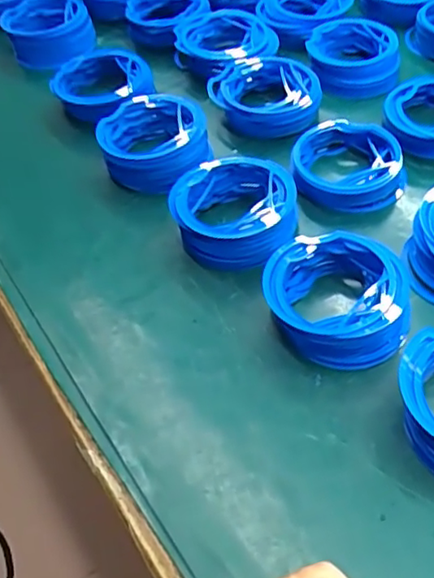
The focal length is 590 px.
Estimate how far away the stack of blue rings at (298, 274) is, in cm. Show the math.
Endpoints: (263, 297), (409, 297)
Actual span ≈ 10.7 cm
Span in pixels = 409 - 263 = 146 px
Distance = focal length * actual span / span in pixels = 590 * 10.7 / 146 = 43.2 cm
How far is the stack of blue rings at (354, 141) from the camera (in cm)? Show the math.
Endpoints: (290, 169), (405, 169)
Actual span ≈ 10.5 cm
Span in pixels = 405 - 290 = 115 px
Distance = focal length * actual span / span in pixels = 590 * 10.5 / 115 = 53.9 cm
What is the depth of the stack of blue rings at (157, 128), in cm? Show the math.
Endpoints: (97, 142), (210, 143)
Actual span ≈ 10.6 cm
Span in pixels = sqrt((210 - 97)^2 + (143 - 142)^2) = 113 px
Distance = focal length * actual span / span in pixels = 590 * 10.6 / 113 = 55.3 cm
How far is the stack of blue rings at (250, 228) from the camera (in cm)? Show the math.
Endpoints: (169, 211), (297, 211)
Actual span ≈ 10.6 cm
Span in pixels = 297 - 169 = 128 px
Distance = focal length * actual span / span in pixels = 590 * 10.6 / 128 = 48.9 cm
